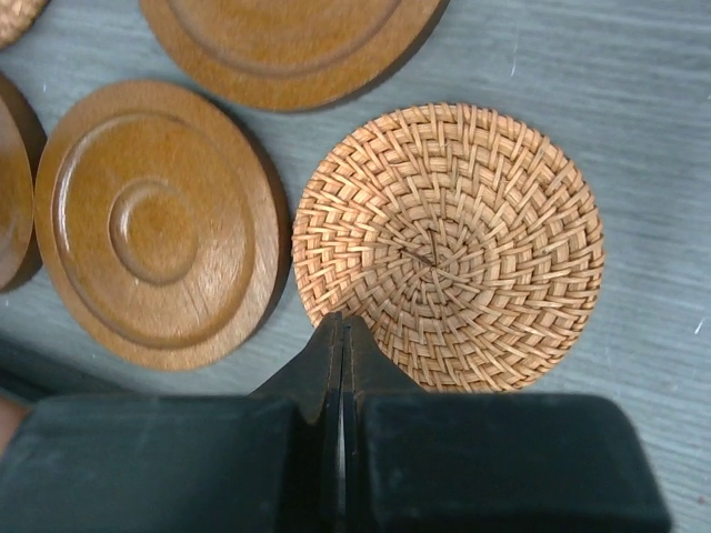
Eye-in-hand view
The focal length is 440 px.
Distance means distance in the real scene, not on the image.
[request] The spot at pixel [396, 220] from the spot at pixel [311, 21], distance?
[reply] around 66 mm
[request] What's the z-distance of the spot at pixel [503, 46] from the camera?
[reply] around 128 mm
[request] Depth reading at the spot at pixel [541, 26]?
[reply] around 124 mm
